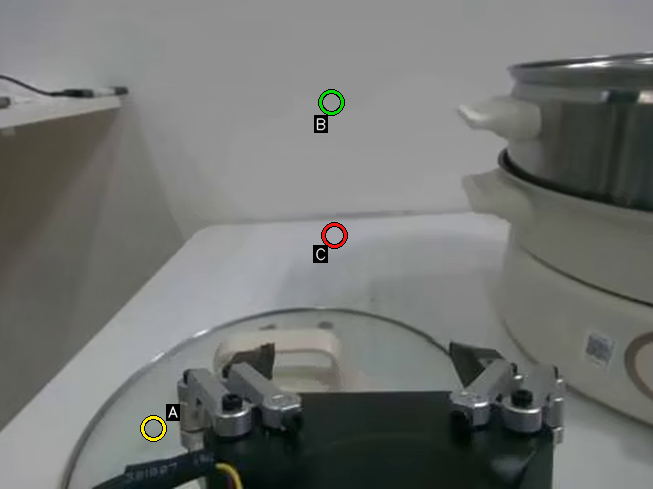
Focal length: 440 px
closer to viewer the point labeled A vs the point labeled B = point labeled A
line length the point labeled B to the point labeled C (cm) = 19.7
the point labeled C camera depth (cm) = 63.8
